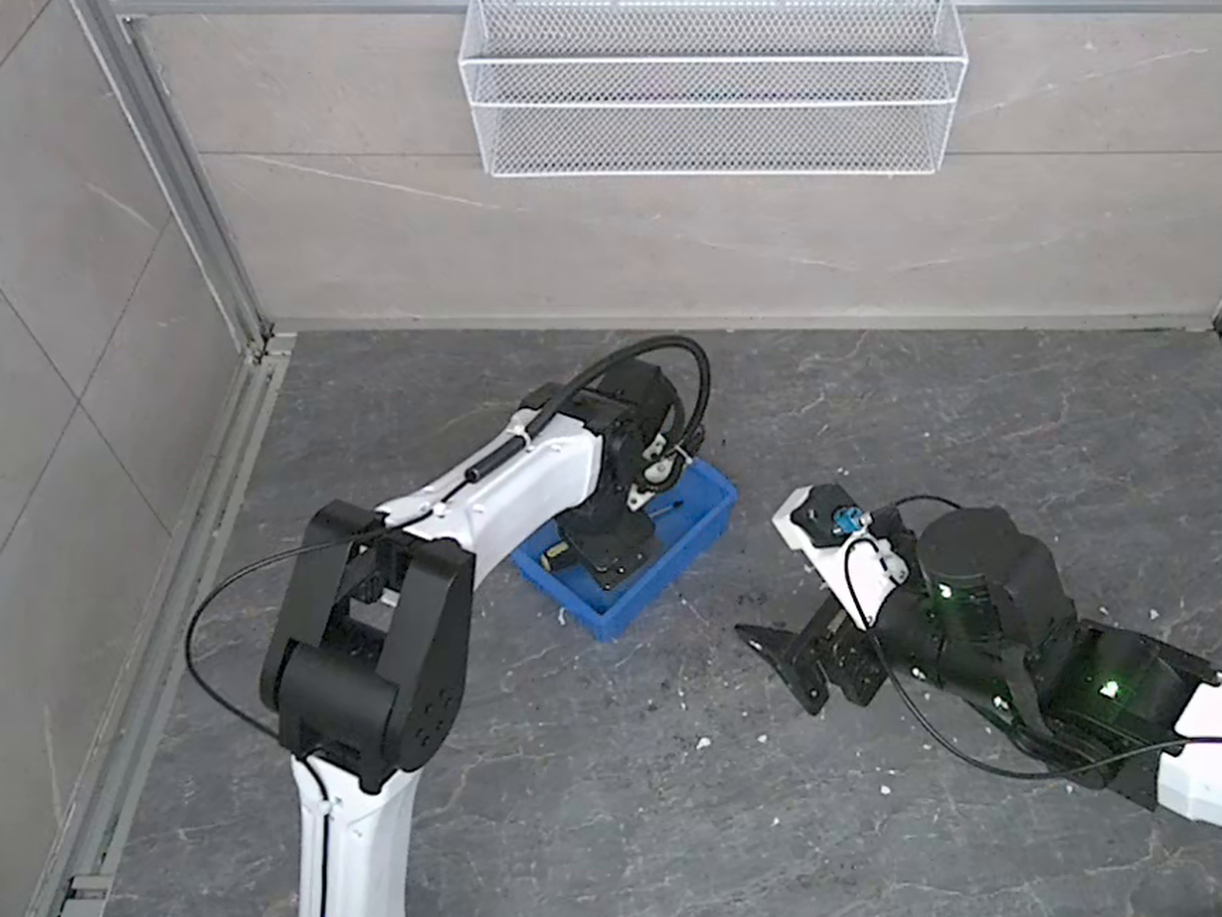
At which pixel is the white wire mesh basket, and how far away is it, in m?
(616, 67), 0.929 m
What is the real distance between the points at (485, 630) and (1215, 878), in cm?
66.1
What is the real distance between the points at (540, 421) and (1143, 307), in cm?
87.5
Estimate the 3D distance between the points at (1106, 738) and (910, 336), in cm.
73.7
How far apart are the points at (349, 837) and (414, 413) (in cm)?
63.1
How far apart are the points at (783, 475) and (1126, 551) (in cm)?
35.5
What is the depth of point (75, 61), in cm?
94.7
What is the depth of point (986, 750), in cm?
90.5
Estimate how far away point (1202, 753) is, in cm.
51.1
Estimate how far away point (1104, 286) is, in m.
1.235
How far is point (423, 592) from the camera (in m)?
0.533
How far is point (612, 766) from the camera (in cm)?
89.2
